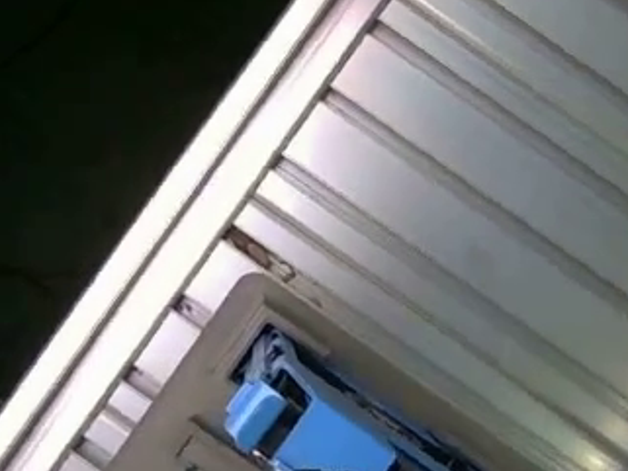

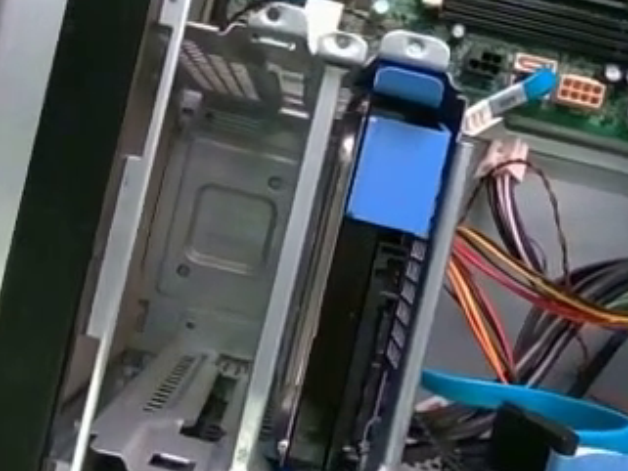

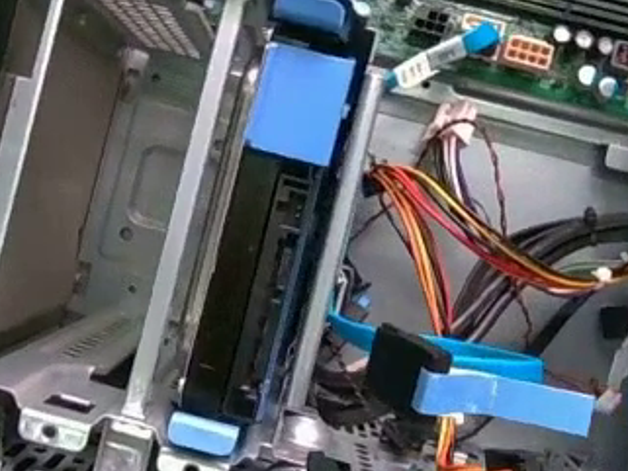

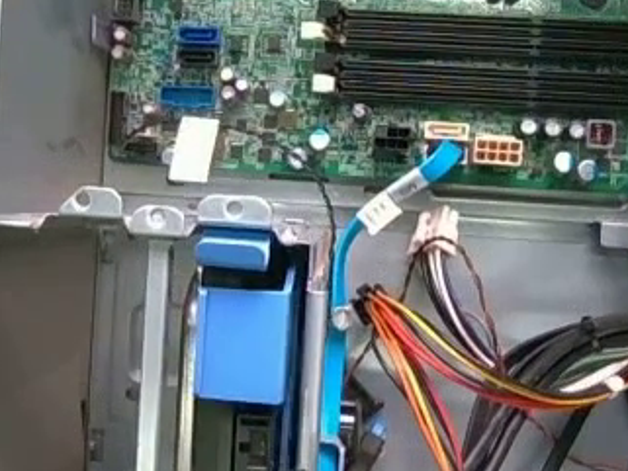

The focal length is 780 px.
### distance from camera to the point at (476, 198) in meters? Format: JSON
{"answer_m": 0.327}

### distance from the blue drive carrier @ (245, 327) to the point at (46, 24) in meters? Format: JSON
{"answer_m": 0.142}

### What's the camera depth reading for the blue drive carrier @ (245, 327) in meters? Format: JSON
{"answer_m": 0.182}

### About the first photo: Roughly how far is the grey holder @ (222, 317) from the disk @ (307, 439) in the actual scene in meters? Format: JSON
{"answer_m": 0.156}

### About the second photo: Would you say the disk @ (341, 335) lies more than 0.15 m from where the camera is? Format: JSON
{"answer": true}

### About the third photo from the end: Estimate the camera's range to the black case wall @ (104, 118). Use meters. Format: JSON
{"answer_m": 0.177}

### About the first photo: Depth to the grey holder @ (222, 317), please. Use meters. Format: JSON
{"answer_m": 0.353}

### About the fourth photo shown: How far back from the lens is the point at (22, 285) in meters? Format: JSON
{"answer_m": 0.256}

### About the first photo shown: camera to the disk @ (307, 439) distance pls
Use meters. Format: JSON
{"answer_m": 0.203}

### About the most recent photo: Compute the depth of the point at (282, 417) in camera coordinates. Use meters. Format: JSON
{"answer_m": 0.190}

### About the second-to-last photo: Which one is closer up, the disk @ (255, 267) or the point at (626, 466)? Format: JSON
{"answer": "disk @ (255, 267)"}

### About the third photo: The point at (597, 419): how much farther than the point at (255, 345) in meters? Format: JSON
{"answer_m": 0.155}

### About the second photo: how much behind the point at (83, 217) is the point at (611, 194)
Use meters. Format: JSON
{"answer_m": 0.171}

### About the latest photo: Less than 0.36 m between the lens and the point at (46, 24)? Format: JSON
{"answer": true}

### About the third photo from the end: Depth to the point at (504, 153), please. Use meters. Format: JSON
{"answer_m": 0.336}

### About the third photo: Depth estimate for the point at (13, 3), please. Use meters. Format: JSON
{"answer_m": 0.170}

